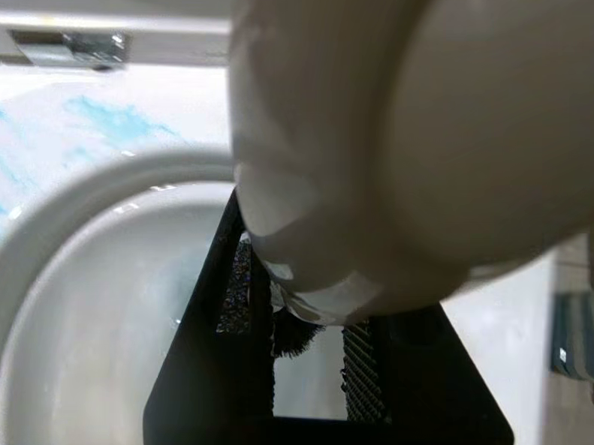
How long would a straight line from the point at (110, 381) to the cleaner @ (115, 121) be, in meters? 0.214 meters.
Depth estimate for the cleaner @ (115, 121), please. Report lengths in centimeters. 27.9 centimeters.
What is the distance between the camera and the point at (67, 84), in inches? 11.1 inches.
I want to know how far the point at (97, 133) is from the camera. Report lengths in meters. 0.278 meters.
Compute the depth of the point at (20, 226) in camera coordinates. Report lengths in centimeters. 26.9 centimeters.
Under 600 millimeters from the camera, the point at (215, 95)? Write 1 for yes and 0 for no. 1
